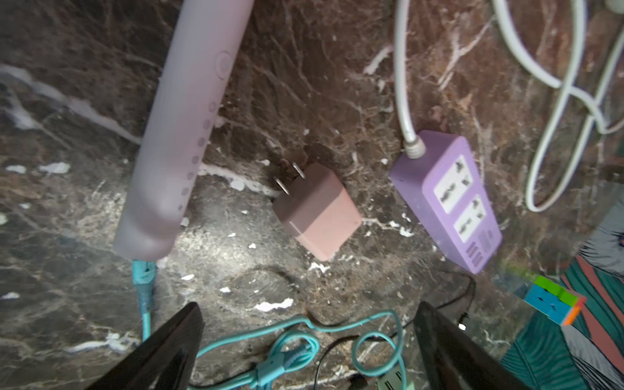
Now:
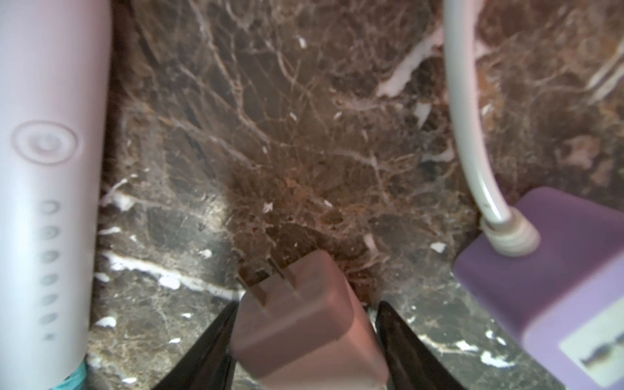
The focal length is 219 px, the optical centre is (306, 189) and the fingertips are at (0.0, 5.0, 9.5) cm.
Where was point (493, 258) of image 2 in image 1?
[408, 160]
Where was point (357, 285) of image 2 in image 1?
[346, 185]
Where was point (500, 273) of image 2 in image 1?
[411, 166]
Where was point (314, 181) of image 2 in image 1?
[331, 117]
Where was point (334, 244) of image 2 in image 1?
[337, 157]
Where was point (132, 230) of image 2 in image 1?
[219, 143]
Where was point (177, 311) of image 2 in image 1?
[238, 209]
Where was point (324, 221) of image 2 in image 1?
[334, 143]
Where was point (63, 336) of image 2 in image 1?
[182, 211]
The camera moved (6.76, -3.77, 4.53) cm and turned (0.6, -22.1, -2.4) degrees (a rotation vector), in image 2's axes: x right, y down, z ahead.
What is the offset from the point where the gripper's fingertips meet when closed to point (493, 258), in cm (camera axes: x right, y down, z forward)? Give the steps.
Same point in image 1: (408, 160)
Lens distortion: small, but non-square pixels can throw off triangulation
Depth ≈ 8.0 cm
Right of the camera = (x − centre x) × depth ÷ focal length = (493 − 306) × 8.0 ÷ 219 = 6.8 cm
Down from the camera = (y − centre y) × depth ÷ focal length = (258 − 189) × 8.0 ÷ 219 = 2.5 cm
Offset = (right, down, depth) − fingertips = (6.8, 2.5, 8.0) − (0.0, 5.0, 9.5) = (6.8, -2.5, -1.5) cm
Between the fingers? no
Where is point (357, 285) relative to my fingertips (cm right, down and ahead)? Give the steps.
Same point in image 1: (346, 185)
Lens distortion: small
Without the rotation = (346, 185) rotated by (-0.6, 22.1, 2.4) degrees = (445, 191)
Parallax in y = 191 − 285 = -94 px
Pixels from centre = 191 − 189 = 2 px
Depth = (focal length × move down − pixels from centre × move ahead) ÷ parallax = (219 × (-3.77) − 2 × 4.53) ÷ (-94) = (-825.63 − 9.06) ÷ (-94) = -834.69 ÷ (-94) = 8.9 cm
Right of the camera ≈ 2.1 cm
Down from the camera ≈ 3.7 cm
Offset = (right, down, depth) − fingertips = (2.1, 3.7, 8.9) − (0.0, 5.0, 9.5) = (2.1, -1.3, -0.6) cm
Between the fingers? maybe
